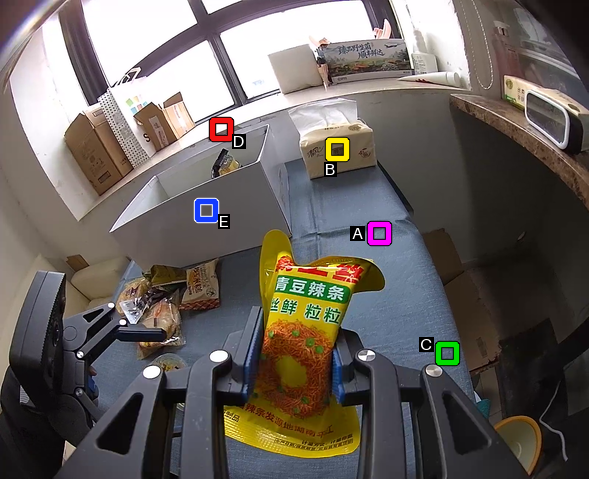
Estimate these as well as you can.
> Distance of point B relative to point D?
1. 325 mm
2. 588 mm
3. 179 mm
1
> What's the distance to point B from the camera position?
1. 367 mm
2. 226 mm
1
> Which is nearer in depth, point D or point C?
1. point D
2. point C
2
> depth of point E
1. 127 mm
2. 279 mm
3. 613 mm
2
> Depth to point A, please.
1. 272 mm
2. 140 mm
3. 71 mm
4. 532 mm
1
